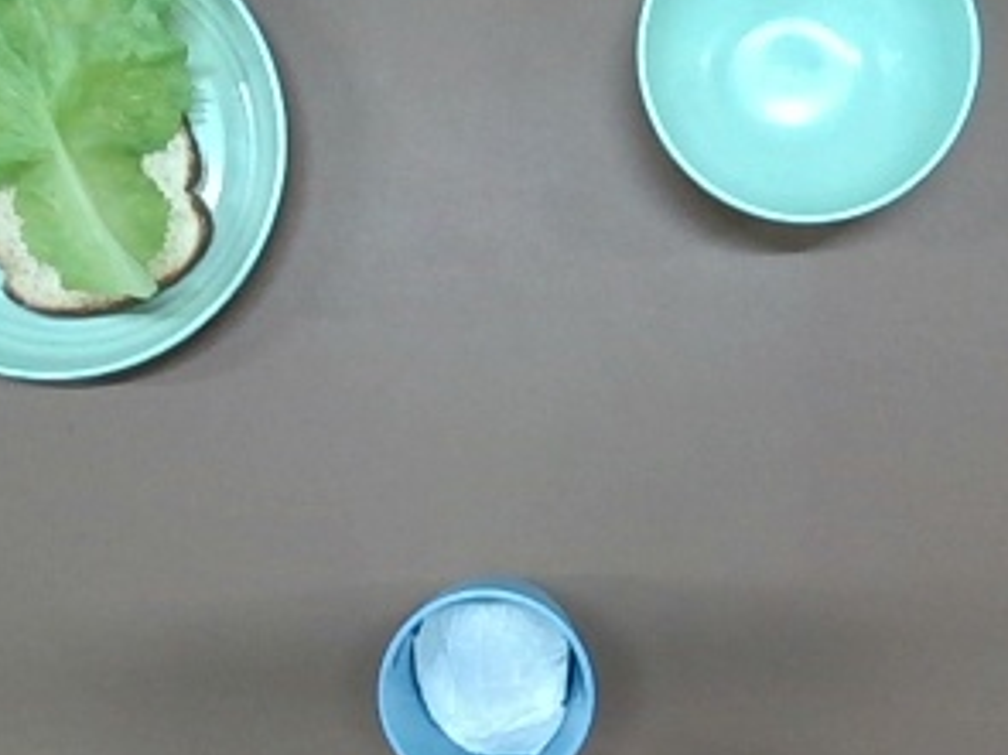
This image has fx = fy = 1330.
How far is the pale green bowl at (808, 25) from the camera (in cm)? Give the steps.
Real size: about 13.7 cm
Edges: (637, 49), (978, 49)
Apparent size = 978 - 637 = 341 px
Depth = focal length * real size / apparent size = 1330 * 13.7 / 341 = 53.4 cm
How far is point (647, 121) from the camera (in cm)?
57.4
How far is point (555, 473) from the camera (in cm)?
58.4
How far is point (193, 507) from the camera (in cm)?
58.3
